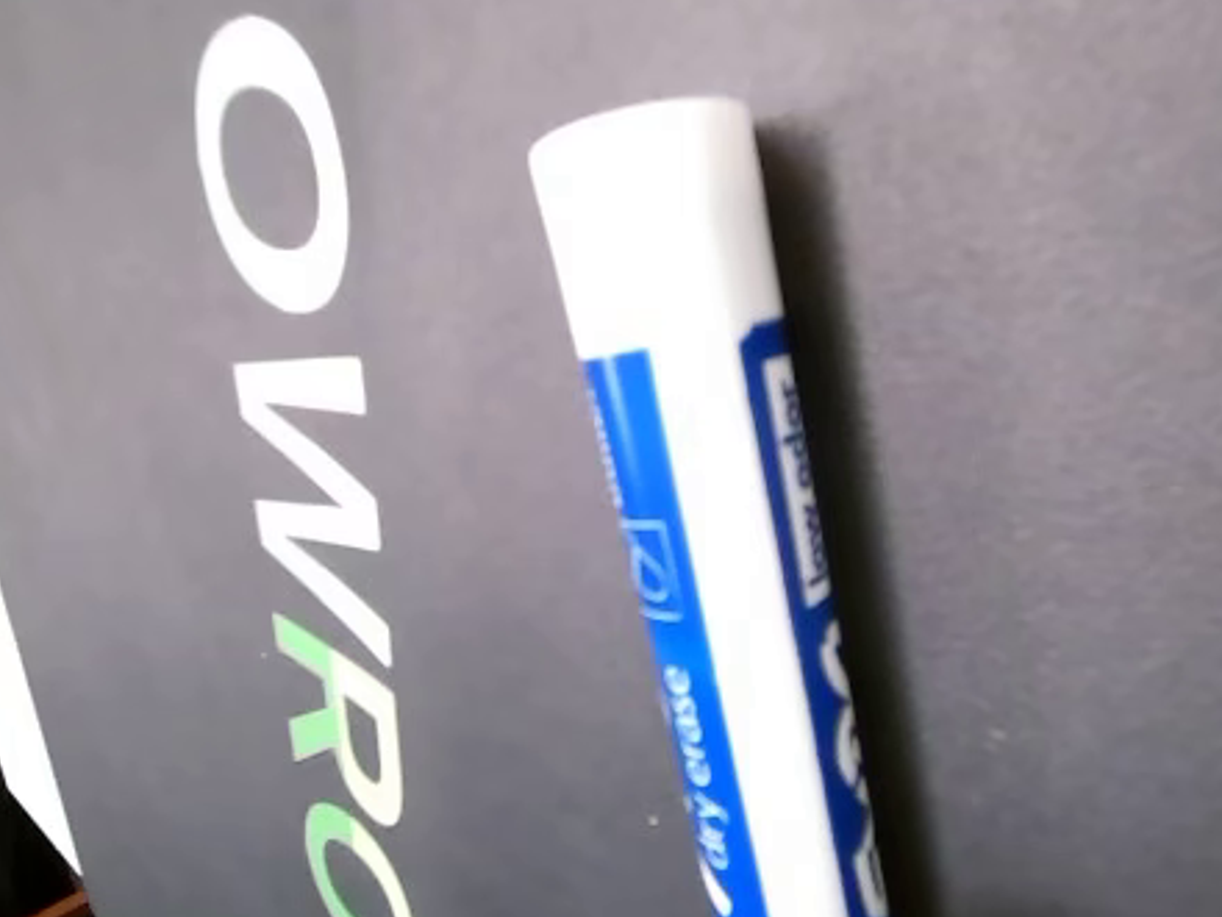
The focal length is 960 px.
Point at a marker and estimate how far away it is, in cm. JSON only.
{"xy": [654, 204], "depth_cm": 7.6}
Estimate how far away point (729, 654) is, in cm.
8.4
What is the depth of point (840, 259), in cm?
8.3
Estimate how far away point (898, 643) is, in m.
0.091
